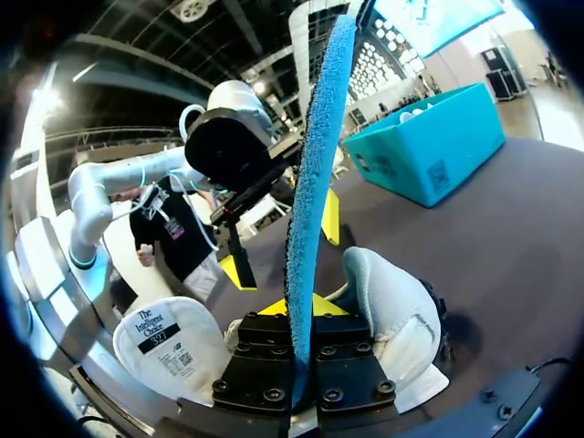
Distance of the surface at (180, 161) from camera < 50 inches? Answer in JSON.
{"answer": true}
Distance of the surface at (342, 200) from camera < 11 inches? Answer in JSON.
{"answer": false}
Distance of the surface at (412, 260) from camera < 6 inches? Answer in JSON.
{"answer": false}
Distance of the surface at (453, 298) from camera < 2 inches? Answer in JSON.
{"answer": false}
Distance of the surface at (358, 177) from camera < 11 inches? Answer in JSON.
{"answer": false}
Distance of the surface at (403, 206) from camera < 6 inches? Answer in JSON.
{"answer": false}
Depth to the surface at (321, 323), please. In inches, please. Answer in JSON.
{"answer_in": 3.0}
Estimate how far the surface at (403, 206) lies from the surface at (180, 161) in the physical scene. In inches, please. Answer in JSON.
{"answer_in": 26.6}
